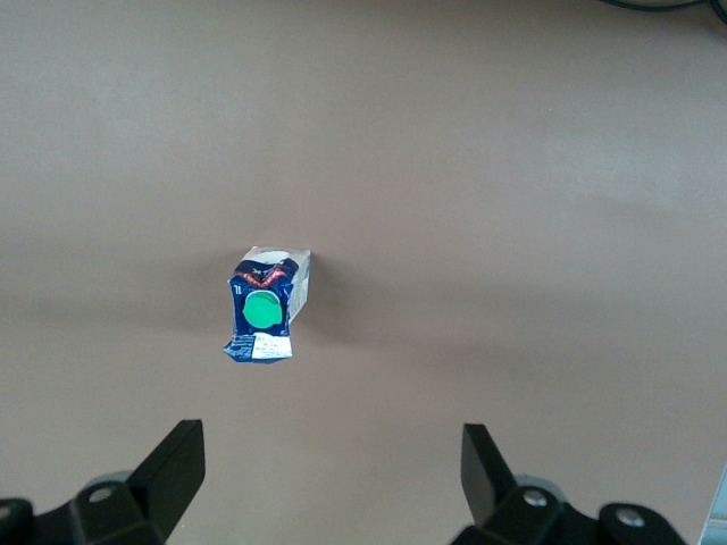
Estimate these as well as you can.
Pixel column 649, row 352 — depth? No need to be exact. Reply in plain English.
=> Along the camera's viewing axis, pixel column 649, row 352 is 63 centimetres out.
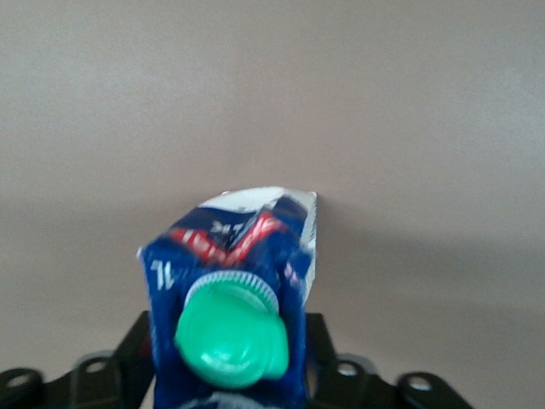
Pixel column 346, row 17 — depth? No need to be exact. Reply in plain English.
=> Along the camera's viewing axis, pixel column 346, row 17 is 29 centimetres out.
